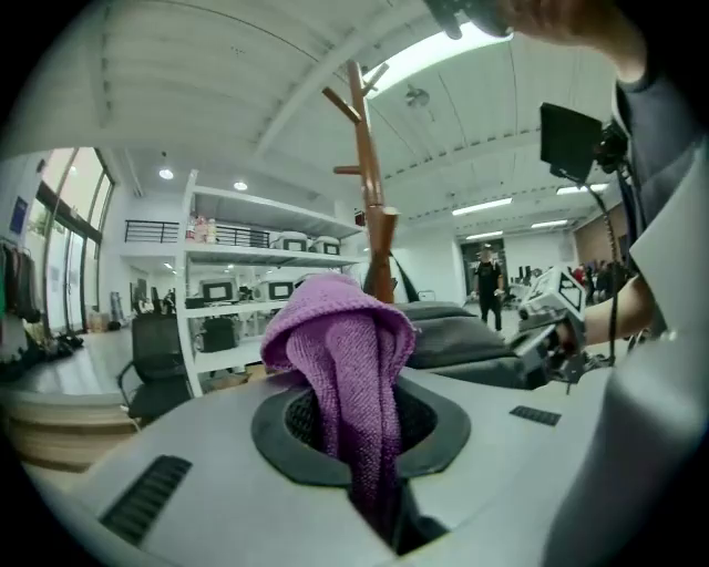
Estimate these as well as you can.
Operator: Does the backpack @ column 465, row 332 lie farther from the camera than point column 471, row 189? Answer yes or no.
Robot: No.
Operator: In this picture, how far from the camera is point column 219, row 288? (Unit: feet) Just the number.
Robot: 3.6
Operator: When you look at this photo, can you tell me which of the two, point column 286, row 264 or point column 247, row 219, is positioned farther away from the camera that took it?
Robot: point column 286, row 264
